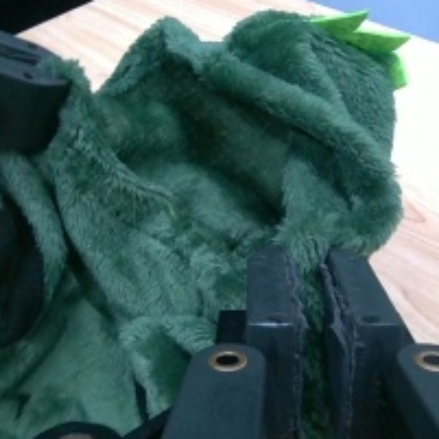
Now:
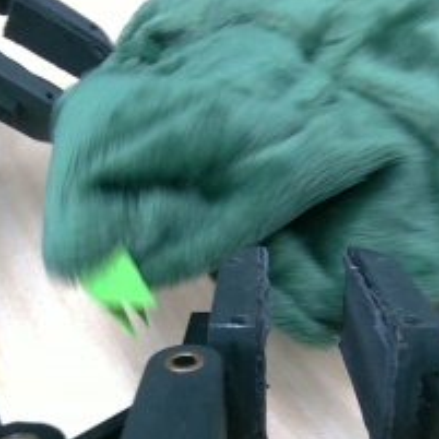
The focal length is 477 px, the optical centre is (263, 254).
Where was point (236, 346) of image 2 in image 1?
on the gripper
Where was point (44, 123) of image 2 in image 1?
moved
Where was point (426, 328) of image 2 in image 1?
on the gripper
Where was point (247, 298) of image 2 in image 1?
on the gripper
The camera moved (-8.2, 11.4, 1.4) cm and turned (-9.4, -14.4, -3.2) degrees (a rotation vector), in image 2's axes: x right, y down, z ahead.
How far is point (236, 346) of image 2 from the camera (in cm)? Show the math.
Match in image 1: it moves with the camera, so can't triangulate
Depth by eye ≈ 7.3 cm
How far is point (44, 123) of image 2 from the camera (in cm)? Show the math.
Match in image 1: it moved, so can't triangulate
Depth by eye ≈ 16.8 cm
